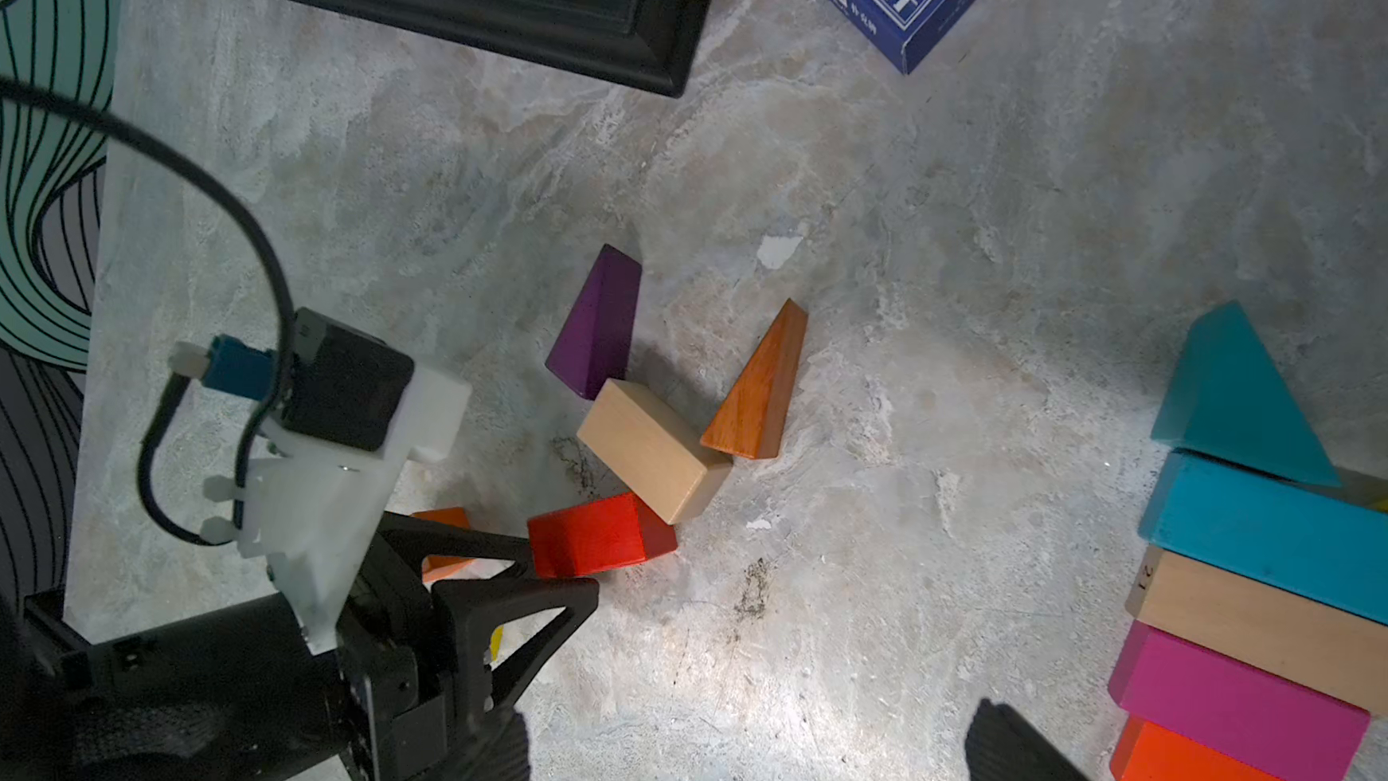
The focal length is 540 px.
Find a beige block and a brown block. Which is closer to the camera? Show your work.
Beige block: pixel (639, 437), depth ≈ 22.5 cm
Brown block: pixel (1303, 640), depth ≈ 16.5 cm
Compare the depths: 16.5 < 22.5
Closer: brown block
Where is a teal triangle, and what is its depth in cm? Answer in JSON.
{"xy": [1229, 414], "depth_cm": 16.5}
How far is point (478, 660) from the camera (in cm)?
20.3
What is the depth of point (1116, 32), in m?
0.192
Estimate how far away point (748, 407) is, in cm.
21.4
